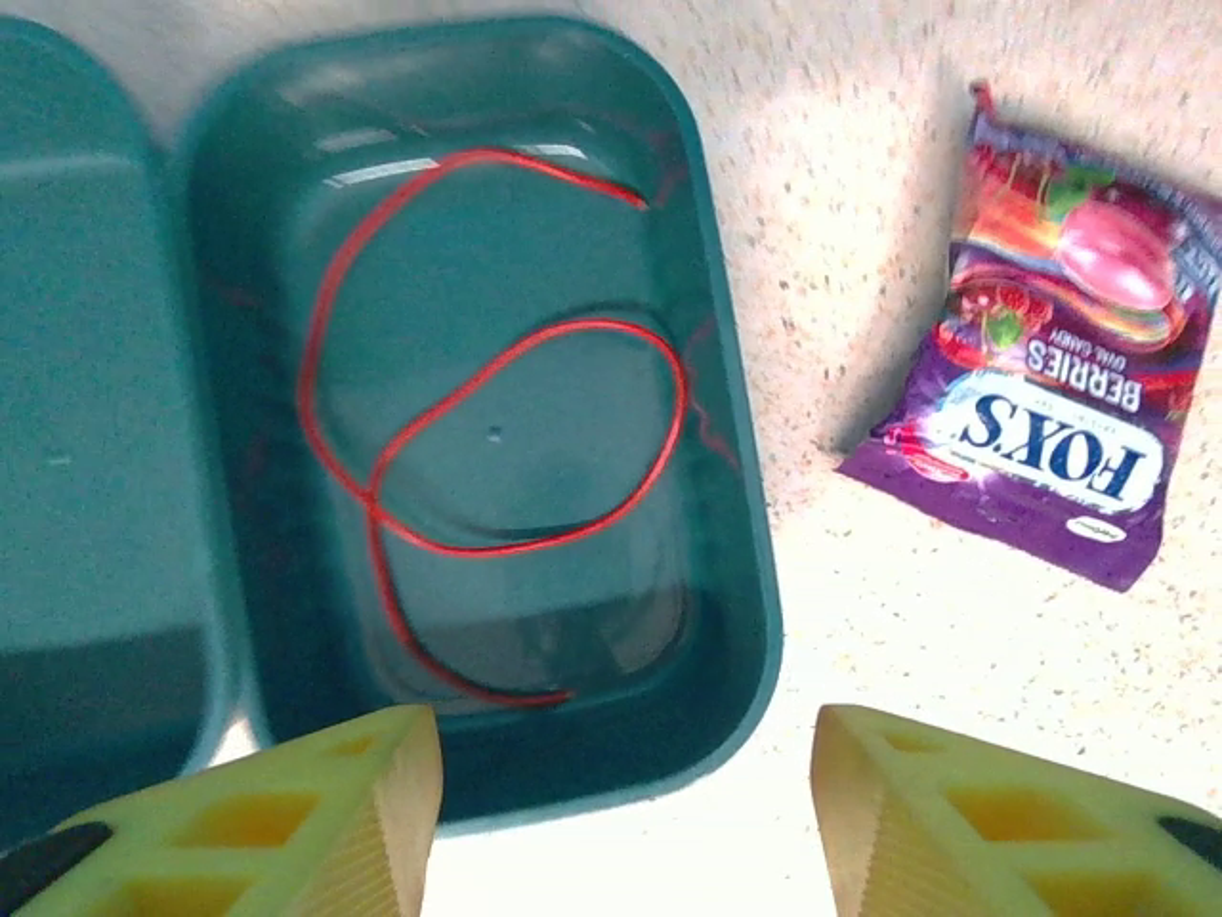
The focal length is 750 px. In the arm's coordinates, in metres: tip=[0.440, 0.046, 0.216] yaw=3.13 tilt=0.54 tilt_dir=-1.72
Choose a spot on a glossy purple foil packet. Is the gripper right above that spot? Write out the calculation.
Glossy purple foil packet: pixel (1033, 430)
Spot straight below the gripper: (582, 595)
Error right in the image ~ 0.161 m
Error up in the image ~ 0.059 m
Image right, in the arm's axes = (cos(yaw), sin(yaw)) = (cos(3.13), sin(3.13)) = (-1.000, 0.012)
Image up, in the arm's axes = (-sin(yaw), cos(yaw)) = (-0.012, -1.000)
Move = error right * image right + error up * image up = 0.161 * (-1.000, 0.012) + 0.059 * (-0.012, -1.000) = (-0.162, -0.057) m
New position = tip + move = (0.440, 0.046) + (-0.162, -0.057) = (0.278, -0.011) m
Length of the move = sqrt((-0.162)**2 + (-0.057)**2) = 0.172 m
Lined up (within 0.02 m)? 0.172 >= 0.02, so no
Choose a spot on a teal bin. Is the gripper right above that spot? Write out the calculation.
Teal bin: pixel (409, 205)
Spot straight below the gripper: (582, 595)
Error right in the image ~ -0.065 m
Error up in the image ~ 0.149 m
Image right, in the arm's axes = (cos(yaw), sin(yaw)) = (cos(3.13), sin(3.13)) = (-1.000, 0.012)
Image up, in the arm's axes = (-sin(yaw), cos(yaw)) = (-0.012, -1.000)
Move = error right * image right + error up * image up = -0.065 * (-1.000, 0.012) + 0.149 * (-0.012, -1.000) = (0.063, -0.150) m
New position = tip + move = (0.440, 0.046) + (0.063, -0.150) = (0.503, -0.104) m
Length of the move = sqrt(0.063**2 + (-0.150)**2) = 0.163 m
Lined up (within 0.02 m)? 0.163 >= 0.02, so no
